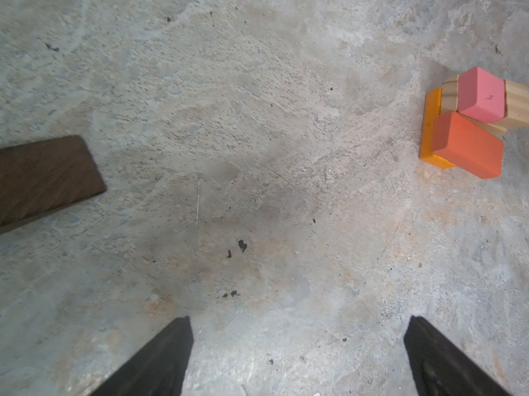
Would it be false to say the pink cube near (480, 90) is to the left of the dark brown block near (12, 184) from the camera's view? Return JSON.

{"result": "yes"}

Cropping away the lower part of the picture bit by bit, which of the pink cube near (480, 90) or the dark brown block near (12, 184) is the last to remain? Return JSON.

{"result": "the pink cube"}

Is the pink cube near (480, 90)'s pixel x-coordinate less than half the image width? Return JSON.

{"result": "no"}

